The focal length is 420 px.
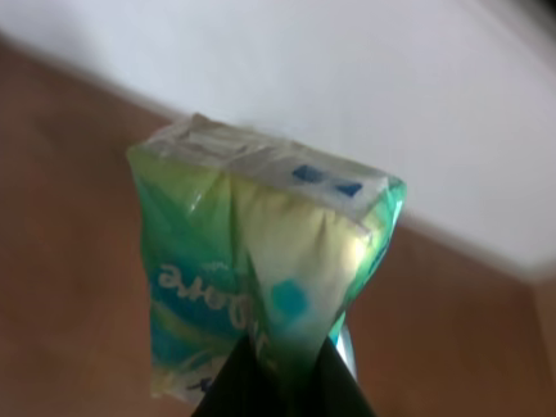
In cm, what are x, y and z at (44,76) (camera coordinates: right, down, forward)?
(-29.1, -16.5, 51.6)

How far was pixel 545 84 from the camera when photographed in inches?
20.42

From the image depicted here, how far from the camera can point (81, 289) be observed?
0.443m

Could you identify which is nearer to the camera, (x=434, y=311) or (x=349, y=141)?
(x=349, y=141)

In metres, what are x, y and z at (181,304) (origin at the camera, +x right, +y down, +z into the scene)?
(-0.026, 0.026, 0.113)

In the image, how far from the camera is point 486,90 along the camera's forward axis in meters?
0.531

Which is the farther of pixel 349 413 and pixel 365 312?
pixel 365 312

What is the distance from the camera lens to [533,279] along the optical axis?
101.6 centimetres

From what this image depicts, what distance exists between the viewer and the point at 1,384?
37.3cm

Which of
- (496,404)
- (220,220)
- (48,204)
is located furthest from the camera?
(496,404)

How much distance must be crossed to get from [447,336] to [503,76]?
47.5 cm

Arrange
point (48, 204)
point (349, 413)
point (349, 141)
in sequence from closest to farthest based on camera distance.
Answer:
point (349, 413) < point (48, 204) < point (349, 141)

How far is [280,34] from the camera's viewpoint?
48.0 centimetres

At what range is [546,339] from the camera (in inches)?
37.33

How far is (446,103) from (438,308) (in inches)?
16.12

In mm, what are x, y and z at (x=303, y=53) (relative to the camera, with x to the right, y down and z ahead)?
(31, -186, 500)

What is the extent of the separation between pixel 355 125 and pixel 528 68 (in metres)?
0.221

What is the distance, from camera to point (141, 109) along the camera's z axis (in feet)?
1.904

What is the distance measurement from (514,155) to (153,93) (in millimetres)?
543

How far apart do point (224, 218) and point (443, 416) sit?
0.729 metres

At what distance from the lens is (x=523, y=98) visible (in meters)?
0.541

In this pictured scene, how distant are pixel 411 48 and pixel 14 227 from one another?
0.480 metres

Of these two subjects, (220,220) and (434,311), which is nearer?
(220,220)
